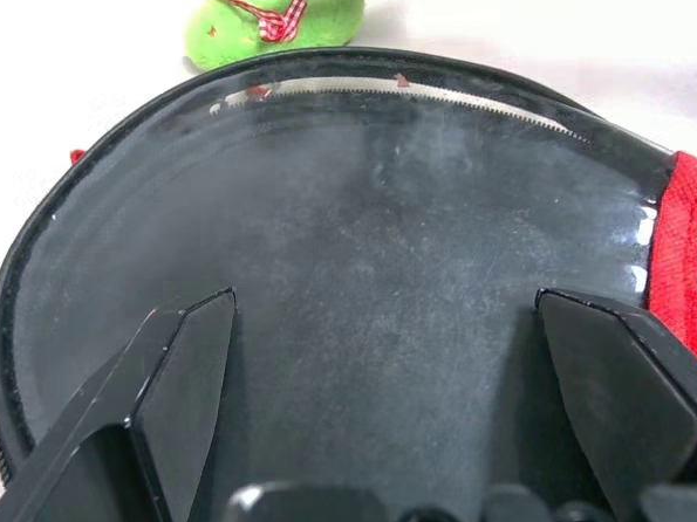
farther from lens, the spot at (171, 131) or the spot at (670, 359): spot at (171, 131)
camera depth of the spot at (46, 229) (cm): 11.7
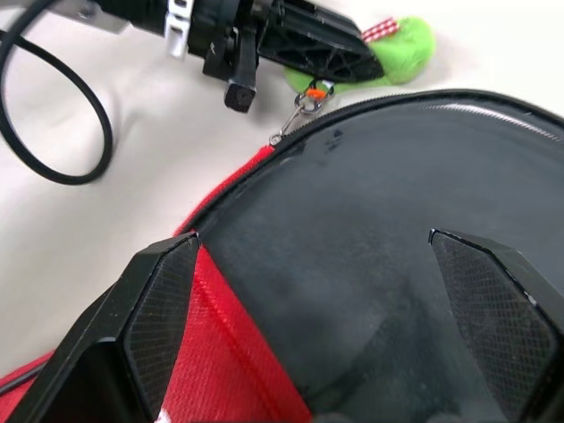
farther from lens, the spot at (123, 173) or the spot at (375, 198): spot at (123, 173)
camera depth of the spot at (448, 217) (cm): 15.2
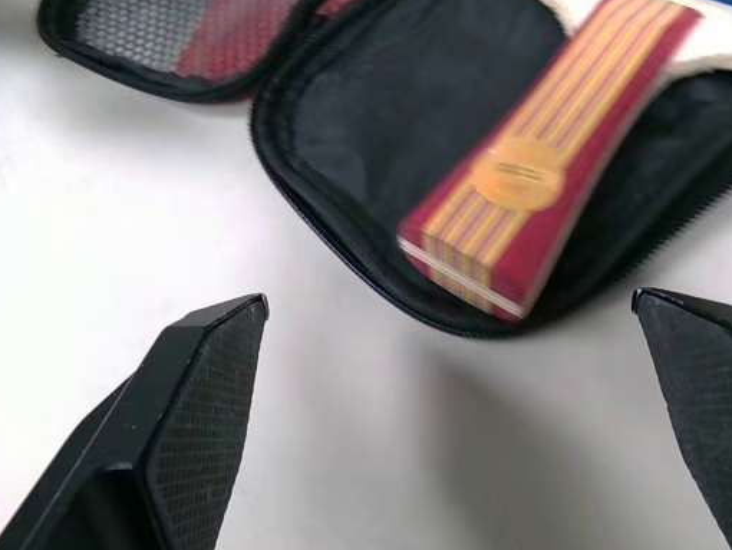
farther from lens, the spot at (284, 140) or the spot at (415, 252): spot at (284, 140)
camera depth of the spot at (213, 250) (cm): 16.4
